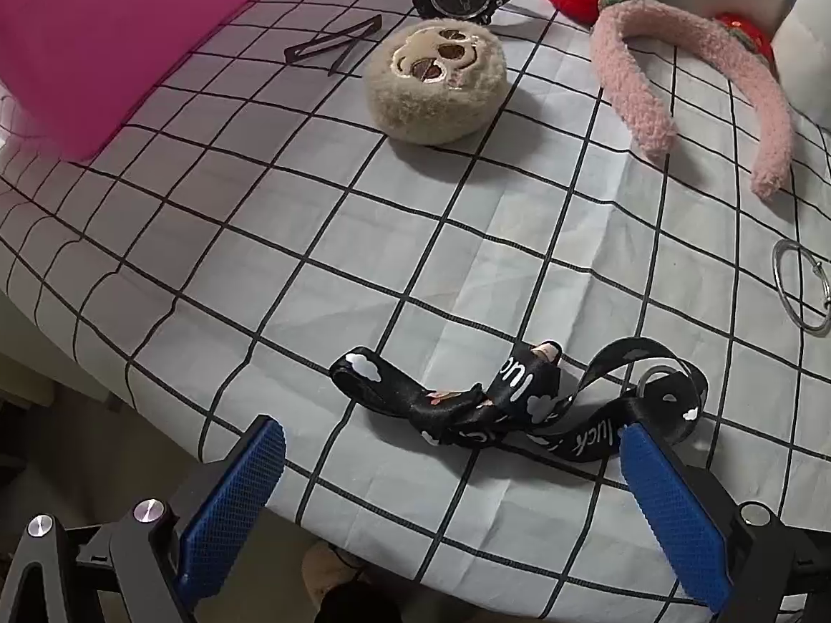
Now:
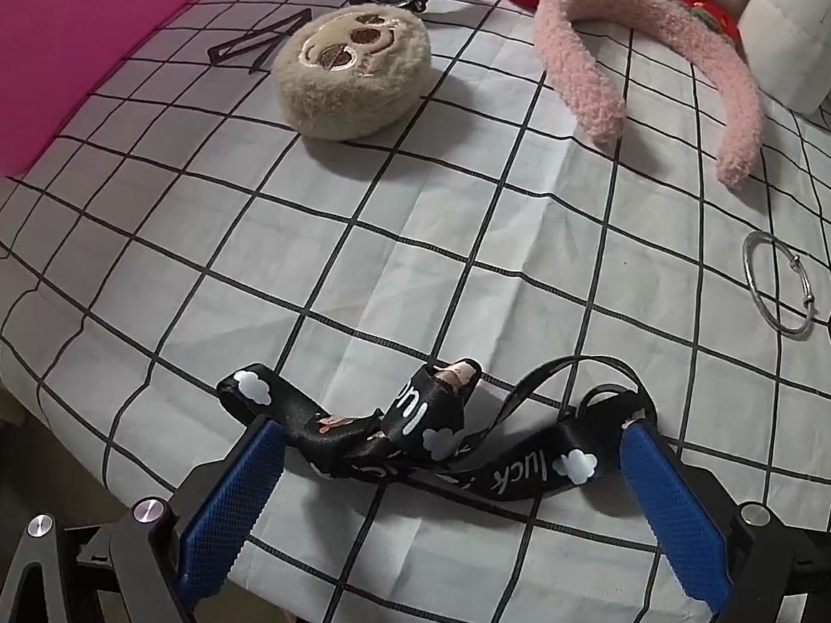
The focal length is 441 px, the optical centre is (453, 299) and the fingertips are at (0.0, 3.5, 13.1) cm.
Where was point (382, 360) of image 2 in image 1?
[475, 341]
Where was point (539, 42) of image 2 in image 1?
[597, 60]
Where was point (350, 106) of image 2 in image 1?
[443, 116]
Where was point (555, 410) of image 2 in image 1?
[619, 387]
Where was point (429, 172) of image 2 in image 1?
[508, 178]
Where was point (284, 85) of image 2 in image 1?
[379, 93]
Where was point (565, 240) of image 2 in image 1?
[625, 243]
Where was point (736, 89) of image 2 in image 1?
[770, 107]
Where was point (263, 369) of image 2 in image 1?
[366, 351]
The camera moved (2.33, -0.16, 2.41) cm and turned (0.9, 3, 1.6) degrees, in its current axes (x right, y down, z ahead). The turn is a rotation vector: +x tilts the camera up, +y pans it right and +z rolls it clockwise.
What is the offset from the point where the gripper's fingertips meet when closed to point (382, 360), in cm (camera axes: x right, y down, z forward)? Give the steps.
Same point in image 1: (475, 341)
Lens distortion: small
Corrected for the turn = (475, 341) rotated by (-0.9, -3, -1.6) degrees = (453, 348)
Disparity in x = 453 - 382 = 71 px
Pixels from centre = 453 - 453 = 0 px
Depth = (focal length * move right - pixels from centre * move ahead) / disparity = (441 * 2.33 - 0 * 2.41) / 71 = (1027.53 - 0) / 71 = 1027.53 / 71 = 14.5 cm
Right of the camera = (x - centre x) * depth / focal length = (382 - 453) * 14.5 / 441 = -2.3 cm
Down from the camera = (y - centre y) * depth / focal length = (360 - 299) * 14.5 / 441 = 2.0 cm
Offset = (right, down, depth) - fingertips = (-2.3, 2.0, 14.5) - (0.0, 3.5, 13.1) = (-2.3, -1.5, 1.4) cm
Between the fingers? no
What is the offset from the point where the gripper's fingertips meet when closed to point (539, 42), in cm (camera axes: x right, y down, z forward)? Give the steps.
Same point in image 1: (597, 60)
Lens distortion: too large to triangulate
Depth by eye ≈ 20.0 cm
Right of the camera ≈ 4.5 cm
Down from the camera ≈ -13.5 cm
Offset = (right, down, depth) - fingertips = (4.5, -13.5, 20.0) - (0.0, 3.5, 13.1) = (4.5, -17.0, 6.9) cm
Between the fingers? no
